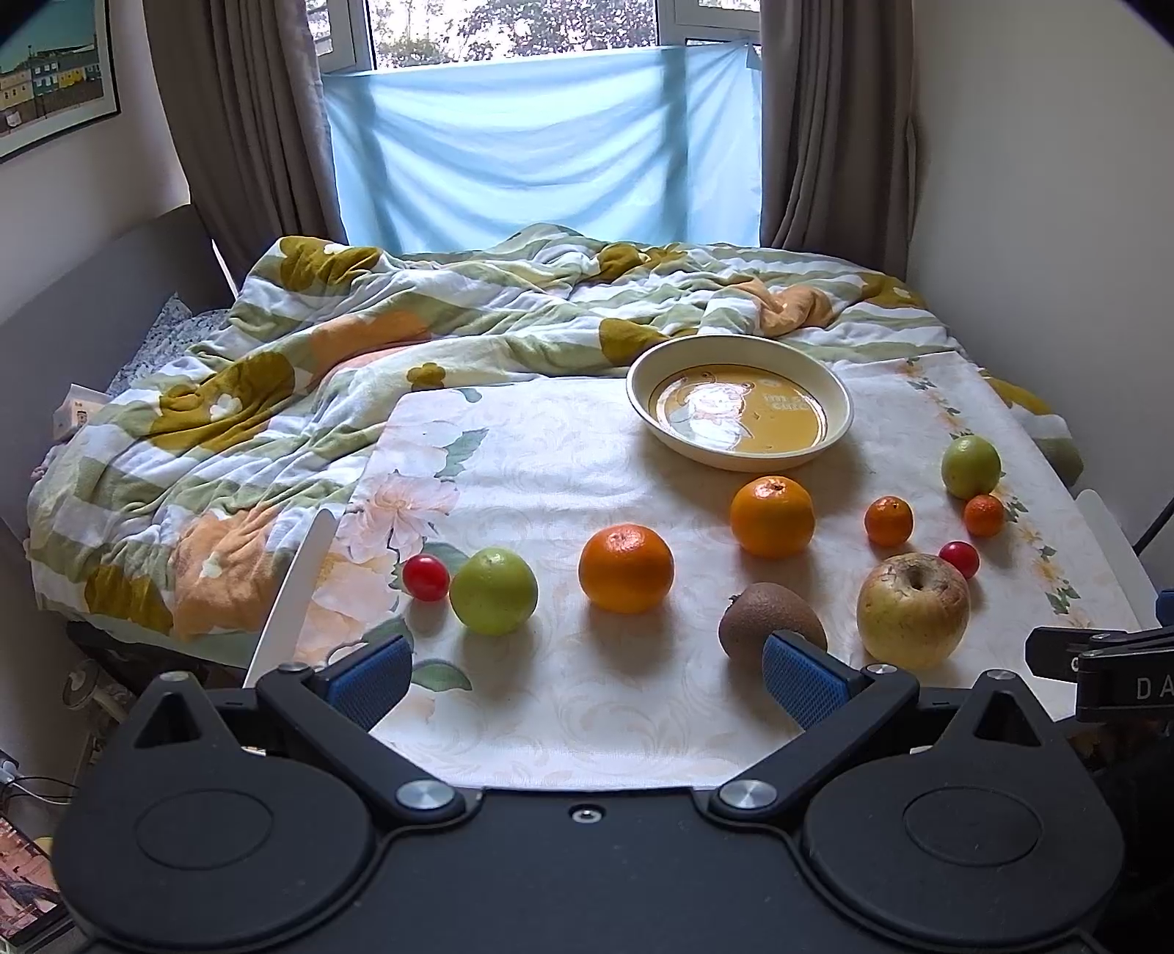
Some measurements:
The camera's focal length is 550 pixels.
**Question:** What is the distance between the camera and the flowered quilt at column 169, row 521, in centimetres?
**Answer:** approx. 69.2 cm

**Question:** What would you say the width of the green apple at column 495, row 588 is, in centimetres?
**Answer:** approx. 5.1 cm

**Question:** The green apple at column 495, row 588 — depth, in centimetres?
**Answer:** approx. 30.5 cm

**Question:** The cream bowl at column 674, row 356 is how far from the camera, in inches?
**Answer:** approx. 20.2 in

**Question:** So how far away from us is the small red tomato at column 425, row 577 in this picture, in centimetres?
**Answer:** approx. 33.6 cm

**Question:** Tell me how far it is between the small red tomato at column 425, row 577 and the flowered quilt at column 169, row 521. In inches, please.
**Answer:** approx. 26.4 in

